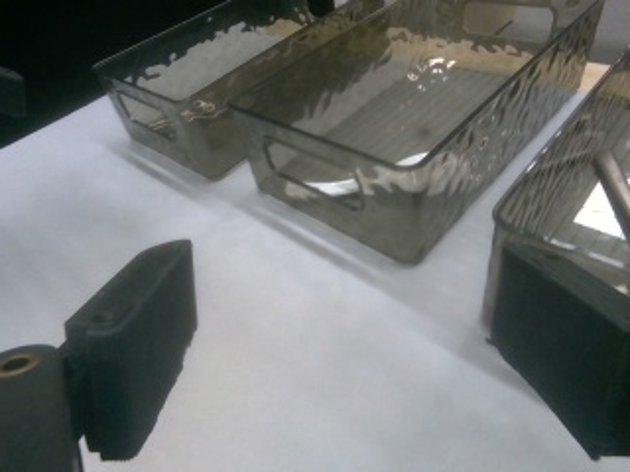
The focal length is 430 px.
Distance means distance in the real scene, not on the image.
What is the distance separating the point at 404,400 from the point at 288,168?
0.526 feet

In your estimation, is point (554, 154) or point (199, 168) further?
point (199, 168)

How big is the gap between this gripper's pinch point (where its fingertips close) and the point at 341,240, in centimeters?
17.7

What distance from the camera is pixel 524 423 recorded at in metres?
0.193

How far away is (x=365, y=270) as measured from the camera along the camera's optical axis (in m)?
0.269

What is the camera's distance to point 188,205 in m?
0.344

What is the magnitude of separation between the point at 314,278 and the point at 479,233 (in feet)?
0.360

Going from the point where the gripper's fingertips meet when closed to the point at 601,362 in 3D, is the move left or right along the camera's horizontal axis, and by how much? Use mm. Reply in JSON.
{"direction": "right", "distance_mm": 40}

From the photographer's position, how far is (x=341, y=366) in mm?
226

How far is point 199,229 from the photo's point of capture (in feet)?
1.053

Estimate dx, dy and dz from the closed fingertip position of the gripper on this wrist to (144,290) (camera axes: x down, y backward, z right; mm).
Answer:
(2, 41, -35)

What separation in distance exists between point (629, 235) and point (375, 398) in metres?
0.180

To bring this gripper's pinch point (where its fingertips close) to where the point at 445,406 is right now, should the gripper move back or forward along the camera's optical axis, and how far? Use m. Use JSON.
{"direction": "forward", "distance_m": 0.091}

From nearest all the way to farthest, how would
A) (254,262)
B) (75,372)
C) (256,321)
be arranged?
(75,372) → (256,321) → (254,262)

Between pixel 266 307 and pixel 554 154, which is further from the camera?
pixel 266 307

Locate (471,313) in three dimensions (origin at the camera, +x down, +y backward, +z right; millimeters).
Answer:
(43, -236, 86)

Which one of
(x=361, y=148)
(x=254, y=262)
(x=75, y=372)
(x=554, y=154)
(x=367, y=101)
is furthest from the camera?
(x=367, y=101)

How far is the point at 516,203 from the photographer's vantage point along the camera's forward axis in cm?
19.9

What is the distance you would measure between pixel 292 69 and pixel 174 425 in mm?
253

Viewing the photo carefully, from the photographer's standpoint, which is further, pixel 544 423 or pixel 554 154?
pixel 554 154

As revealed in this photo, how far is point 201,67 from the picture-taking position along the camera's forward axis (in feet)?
1.547

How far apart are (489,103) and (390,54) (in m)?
0.191

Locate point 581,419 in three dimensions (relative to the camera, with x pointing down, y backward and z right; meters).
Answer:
(0.032, -0.074, 0.046)

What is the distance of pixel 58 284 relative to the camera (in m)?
0.303

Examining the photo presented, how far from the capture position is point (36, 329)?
0.909ft

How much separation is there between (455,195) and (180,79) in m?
0.335

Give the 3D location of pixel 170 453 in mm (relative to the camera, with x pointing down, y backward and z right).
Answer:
(107, -208, -71)
